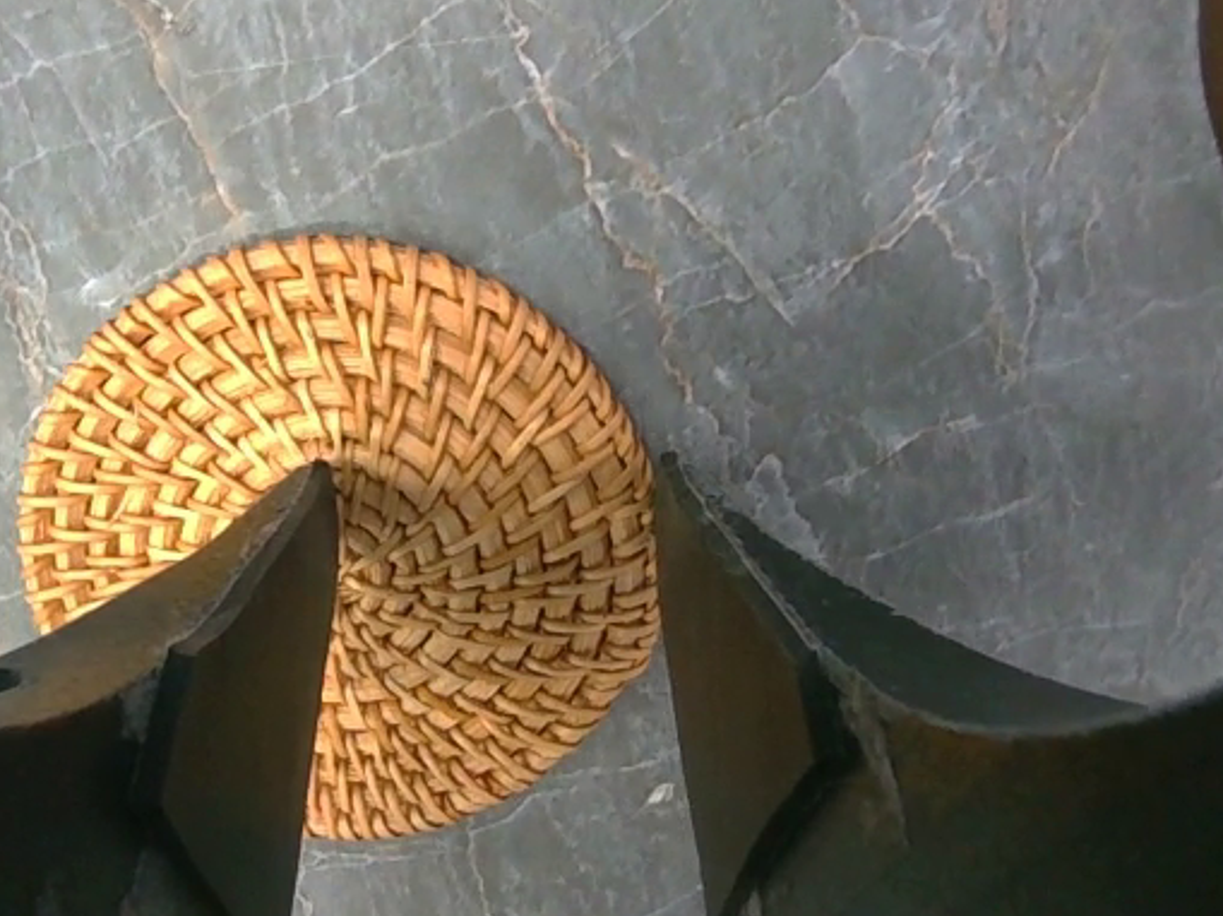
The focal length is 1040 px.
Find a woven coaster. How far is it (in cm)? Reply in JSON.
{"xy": [217, 393], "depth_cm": 15.3}
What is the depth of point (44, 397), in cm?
16.1
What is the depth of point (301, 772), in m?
0.11
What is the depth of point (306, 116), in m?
0.15
